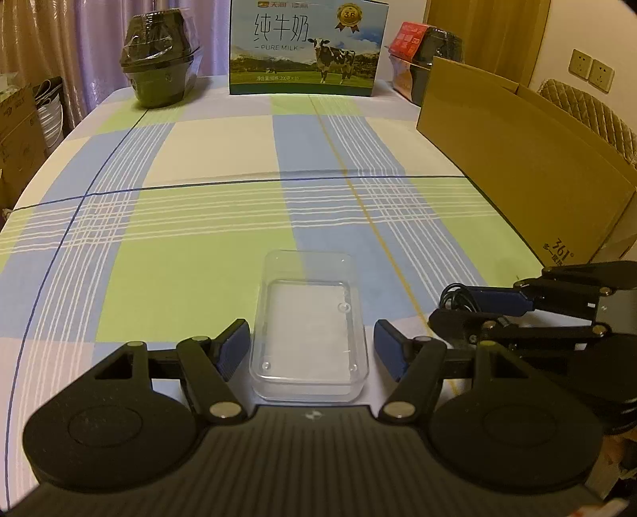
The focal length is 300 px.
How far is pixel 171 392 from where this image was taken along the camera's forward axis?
0.436ft

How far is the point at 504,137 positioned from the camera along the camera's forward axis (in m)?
0.259

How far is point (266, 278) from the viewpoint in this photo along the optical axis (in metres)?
0.201

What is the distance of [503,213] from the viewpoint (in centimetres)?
28.8

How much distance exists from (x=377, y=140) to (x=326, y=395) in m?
0.334

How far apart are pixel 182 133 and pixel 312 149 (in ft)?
0.578

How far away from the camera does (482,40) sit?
1.913ft

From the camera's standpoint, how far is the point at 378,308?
191 millimetres

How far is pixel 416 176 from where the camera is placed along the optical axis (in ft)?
1.059

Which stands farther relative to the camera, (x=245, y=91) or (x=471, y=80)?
(x=245, y=91)

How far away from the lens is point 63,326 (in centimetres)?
14.7

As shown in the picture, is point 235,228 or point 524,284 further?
point 235,228

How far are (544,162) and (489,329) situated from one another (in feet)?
0.661

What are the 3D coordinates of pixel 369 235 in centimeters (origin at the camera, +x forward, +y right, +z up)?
(24.2, 4.6, 1.5)

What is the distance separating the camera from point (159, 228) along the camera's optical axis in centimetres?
22.4

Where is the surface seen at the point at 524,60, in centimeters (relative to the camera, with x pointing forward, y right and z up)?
(63.8, 70.0, 64.2)

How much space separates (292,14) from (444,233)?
16.53 inches

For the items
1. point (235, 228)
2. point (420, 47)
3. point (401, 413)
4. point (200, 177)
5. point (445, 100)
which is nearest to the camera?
point (401, 413)

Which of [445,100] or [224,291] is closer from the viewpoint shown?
[224,291]

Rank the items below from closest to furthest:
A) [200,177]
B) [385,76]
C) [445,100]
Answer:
[200,177] < [445,100] < [385,76]

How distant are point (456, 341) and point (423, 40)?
0.547 m

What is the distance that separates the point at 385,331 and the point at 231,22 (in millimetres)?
498

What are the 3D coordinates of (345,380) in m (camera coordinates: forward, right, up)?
(0.154, 0.018, -0.070)
